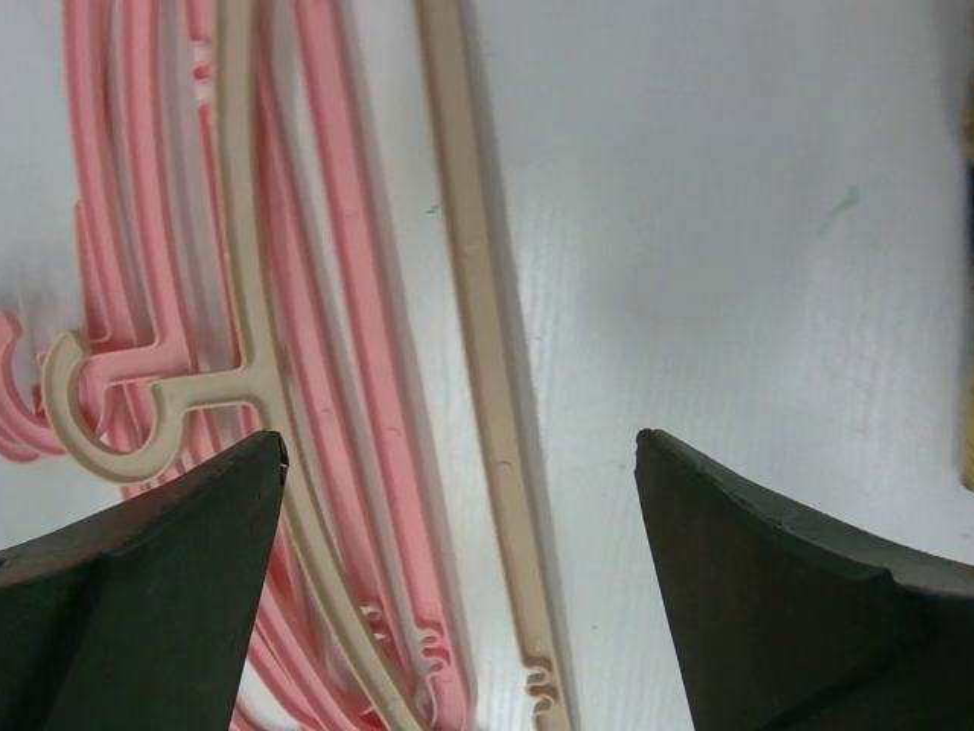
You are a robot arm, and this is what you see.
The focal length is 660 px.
Q: lateral offset of the beige hook at 250,384 from the end effector's fingertips. Round it.
Answer: 9 cm to the left
What forward advance puts the fingertips level with the beige strip at 437,44? Round it.
Answer: Around 16 cm
How far does the arm still need to advance before the fingertips are even with the beige hook at 250,384? Round it.
Answer: Around 9 cm
